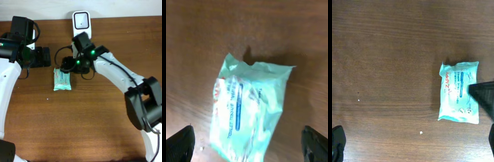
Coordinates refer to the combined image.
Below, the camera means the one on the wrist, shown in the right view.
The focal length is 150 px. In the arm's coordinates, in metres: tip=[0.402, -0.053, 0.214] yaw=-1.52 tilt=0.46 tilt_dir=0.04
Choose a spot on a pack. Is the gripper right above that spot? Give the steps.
Pack: pixel (459, 92)
Spot straight below the gripper: (417, 97)
Offset right in the image ≈ 0.081 m
Offset up in the image ≈ 0.015 m
Image right, in the arm's axes = (cos(yaw), sin(yaw)) = (cos(-1.52), sin(-1.52)) = (0.051, -0.999)
Image up, in the arm's axes = (-sin(yaw), cos(yaw)) = (0.999, 0.051)
Move = offset right × image right + offset up × image up = 0.081 × (0.051, -0.999) + 0.015 × (0.999, 0.051) = (0.019, -0.080) m
New position = tip + move = (0.402, -0.053) + (0.019, -0.080) = (0.421, -0.133) m
Distance to move = √(0.019² + (-0.080)²) = 0.082 m
Lined up (within 0.02 m)? 0.082 ≥ 0.02, so no
